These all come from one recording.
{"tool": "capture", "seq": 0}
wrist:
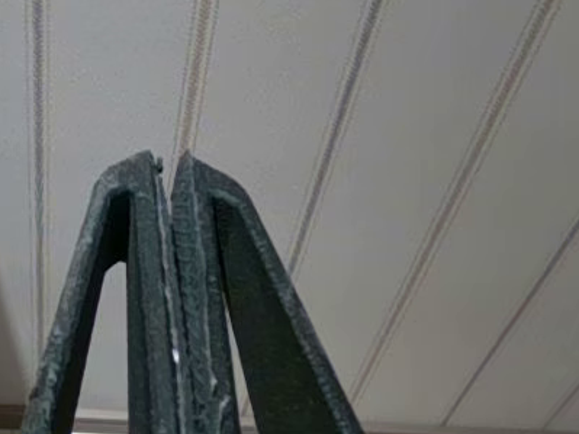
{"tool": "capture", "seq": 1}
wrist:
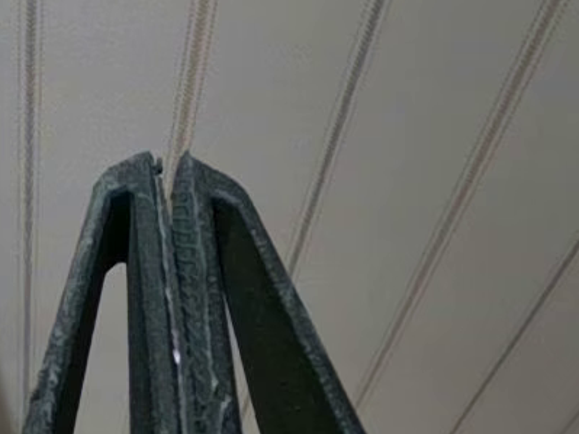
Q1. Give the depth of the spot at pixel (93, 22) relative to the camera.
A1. 61.0cm

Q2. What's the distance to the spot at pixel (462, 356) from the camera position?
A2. 91.2cm

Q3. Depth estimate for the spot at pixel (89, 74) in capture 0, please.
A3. 66.2cm

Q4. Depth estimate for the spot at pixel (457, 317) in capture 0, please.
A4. 91.2cm

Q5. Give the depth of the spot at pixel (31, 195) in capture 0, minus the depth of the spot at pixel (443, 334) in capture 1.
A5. -12.6cm

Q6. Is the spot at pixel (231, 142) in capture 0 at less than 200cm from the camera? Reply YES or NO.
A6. YES

